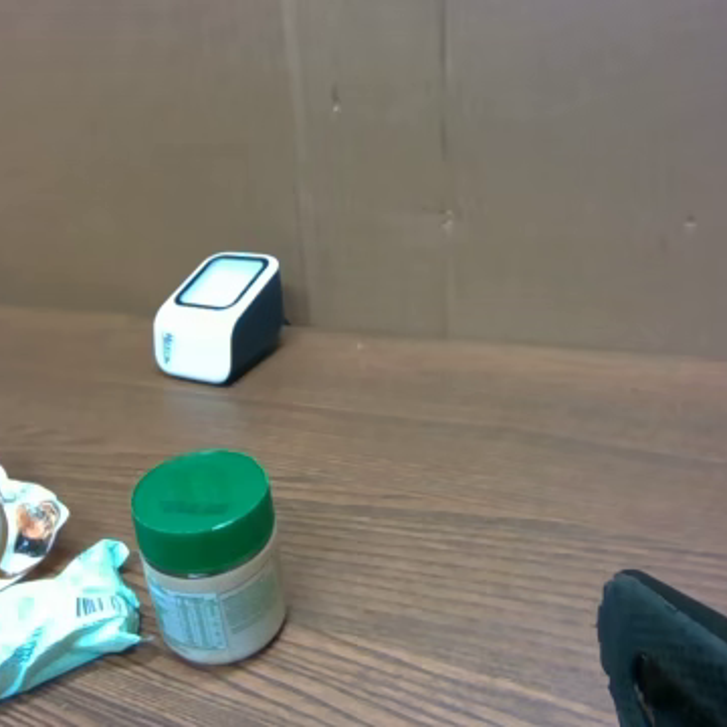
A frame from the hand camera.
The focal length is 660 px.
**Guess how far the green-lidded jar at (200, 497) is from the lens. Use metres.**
0.304m

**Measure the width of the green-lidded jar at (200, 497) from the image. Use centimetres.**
6.1cm

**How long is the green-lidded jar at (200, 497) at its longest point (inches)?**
4.0in

